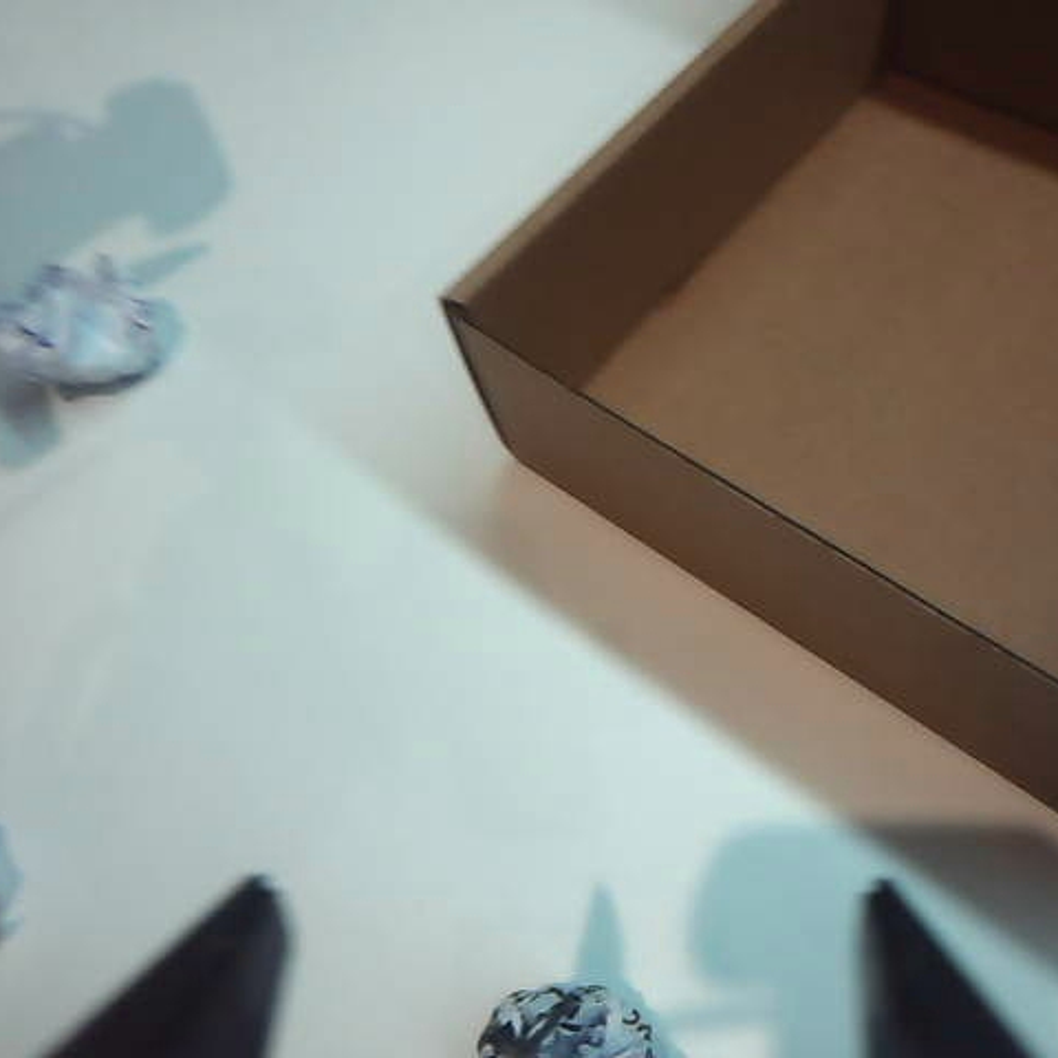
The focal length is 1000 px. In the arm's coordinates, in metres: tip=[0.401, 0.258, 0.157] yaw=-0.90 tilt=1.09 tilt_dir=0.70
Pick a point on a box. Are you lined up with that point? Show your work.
Box: pixel (836, 596)
Where the gripper would land if it went straight down: (670, 1029)
Offset right in the image ≈ 0.034 m
Offset up in the image ≈ 0.074 m
Image right, in the arm's axes = (cos(yaw), sin(yaw)) = (cos(-0.90), sin(-0.90)) = (0.622, -0.783)
Image up, in the arm's axes = (-sin(yaw), cos(yaw)) = (0.783, 0.622)
Move = offset right × image right + offset up × image up = 0.034 × (0.622, -0.783) + 0.074 × (0.783, 0.622) = (0.079, 0.019) m
Target = tip + move = (0.401, 0.258) + (0.079, 0.019) = (0.480, 0.277) m
Distance to move = √(0.079² + 0.019²) = 0.081 m
Lined up (within 0.02 m)? 0.081 ≥ 0.02, so no
